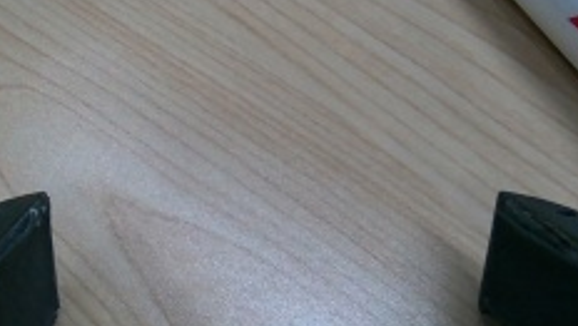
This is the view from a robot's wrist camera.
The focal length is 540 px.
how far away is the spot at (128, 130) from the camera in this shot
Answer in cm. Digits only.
11.9

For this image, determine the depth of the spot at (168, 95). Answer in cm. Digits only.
12.5

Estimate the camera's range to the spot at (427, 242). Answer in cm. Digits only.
11.1

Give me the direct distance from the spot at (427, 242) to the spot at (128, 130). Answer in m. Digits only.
0.068

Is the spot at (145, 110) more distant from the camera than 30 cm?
nope

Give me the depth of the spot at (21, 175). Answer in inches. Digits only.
4.3

